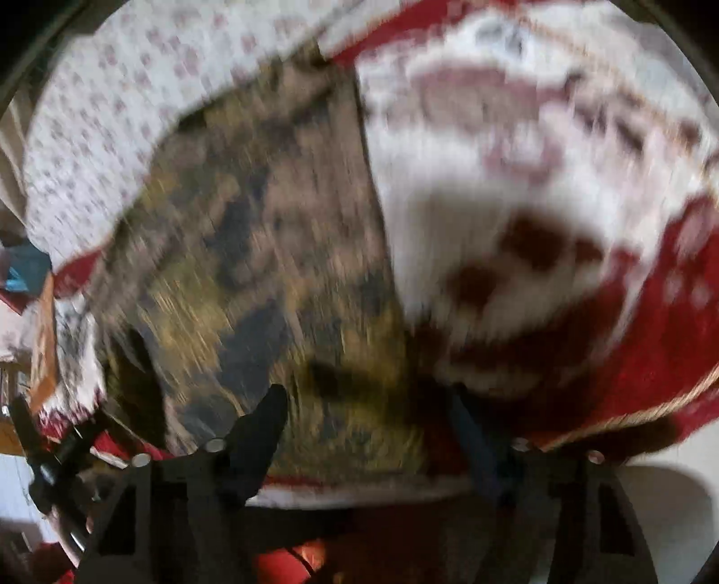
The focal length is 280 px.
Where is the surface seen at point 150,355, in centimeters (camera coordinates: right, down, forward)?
(-18.2, 3.2, 18.7)

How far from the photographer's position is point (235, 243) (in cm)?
16.8

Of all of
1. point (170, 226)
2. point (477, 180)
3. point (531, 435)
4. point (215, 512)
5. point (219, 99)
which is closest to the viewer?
point (215, 512)

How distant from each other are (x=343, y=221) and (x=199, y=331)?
12.1 centimetres

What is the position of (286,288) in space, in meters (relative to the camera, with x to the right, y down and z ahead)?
(-0.041, -0.016, 0.146)

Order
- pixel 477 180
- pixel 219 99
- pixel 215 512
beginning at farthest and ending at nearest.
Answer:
pixel 219 99, pixel 477 180, pixel 215 512

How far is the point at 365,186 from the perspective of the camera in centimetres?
13.4

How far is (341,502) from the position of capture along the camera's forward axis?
142 millimetres

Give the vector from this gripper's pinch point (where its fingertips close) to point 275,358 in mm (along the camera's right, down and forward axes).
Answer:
(-46, -15, 9)

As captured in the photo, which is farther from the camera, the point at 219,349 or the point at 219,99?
the point at 219,99

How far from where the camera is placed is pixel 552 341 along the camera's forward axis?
3.43 inches

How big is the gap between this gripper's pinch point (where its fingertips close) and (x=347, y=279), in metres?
0.055

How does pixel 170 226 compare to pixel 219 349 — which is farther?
pixel 170 226

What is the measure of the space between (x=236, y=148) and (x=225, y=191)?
0.229ft

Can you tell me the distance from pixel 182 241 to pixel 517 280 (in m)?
0.243

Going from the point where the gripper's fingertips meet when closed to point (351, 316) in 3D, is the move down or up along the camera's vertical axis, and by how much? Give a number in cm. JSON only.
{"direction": "up", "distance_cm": 3.7}

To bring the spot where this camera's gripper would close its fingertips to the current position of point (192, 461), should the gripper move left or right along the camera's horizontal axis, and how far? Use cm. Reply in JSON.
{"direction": "left", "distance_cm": 5.0}

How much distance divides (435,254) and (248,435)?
96 mm

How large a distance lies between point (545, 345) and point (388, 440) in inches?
3.01

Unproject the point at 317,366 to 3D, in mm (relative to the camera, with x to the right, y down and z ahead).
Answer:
(-21, 23, 129)

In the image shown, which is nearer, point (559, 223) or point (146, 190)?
point (559, 223)

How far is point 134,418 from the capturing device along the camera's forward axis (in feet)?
0.561

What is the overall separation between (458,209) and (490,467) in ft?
0.325

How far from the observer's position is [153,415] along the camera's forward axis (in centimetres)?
17.2

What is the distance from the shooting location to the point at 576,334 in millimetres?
83

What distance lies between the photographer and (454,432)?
0.316 ft

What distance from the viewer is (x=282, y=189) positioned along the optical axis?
16.5 cm
